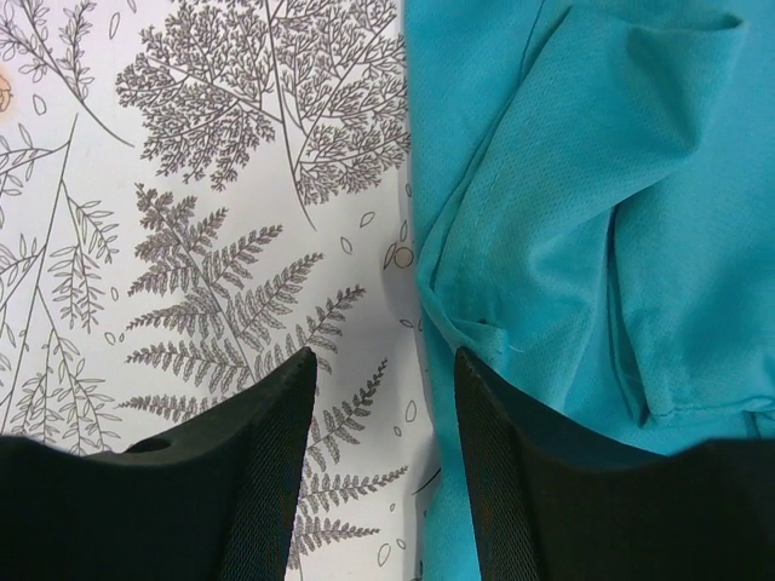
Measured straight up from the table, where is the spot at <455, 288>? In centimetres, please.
It's 2.3 cm up.
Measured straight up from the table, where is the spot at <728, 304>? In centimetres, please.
It's 1.6 cm up.
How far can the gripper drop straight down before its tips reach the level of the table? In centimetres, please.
The tips are 2.9 cm up.
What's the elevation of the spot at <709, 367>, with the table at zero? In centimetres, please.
It's 2.1 cm up.
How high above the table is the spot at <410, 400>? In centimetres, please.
Its height is 0.0 cm.
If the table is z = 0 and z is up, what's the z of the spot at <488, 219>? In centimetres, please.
It's 2.8 cm up.
